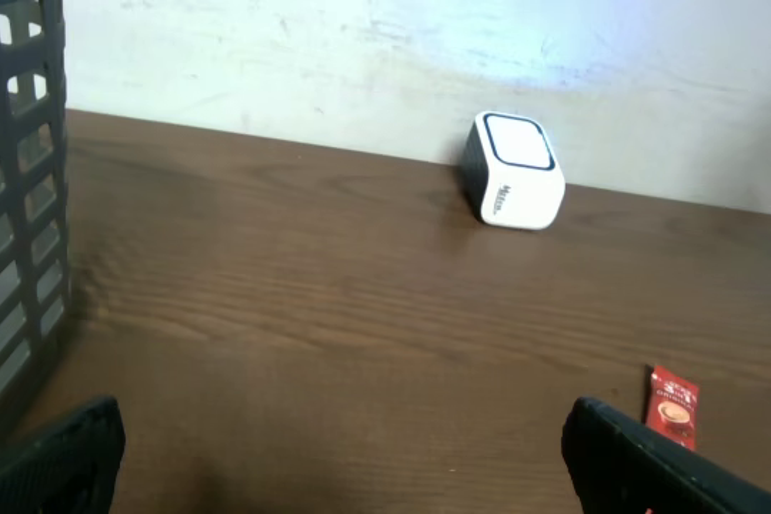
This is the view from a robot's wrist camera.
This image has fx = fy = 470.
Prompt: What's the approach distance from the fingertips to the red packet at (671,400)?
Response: 0.182 meters

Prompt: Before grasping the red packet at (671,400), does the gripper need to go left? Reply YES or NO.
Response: NO

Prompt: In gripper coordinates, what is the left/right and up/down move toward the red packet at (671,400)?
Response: right by 0.239 meters, then down by 0.166 meters

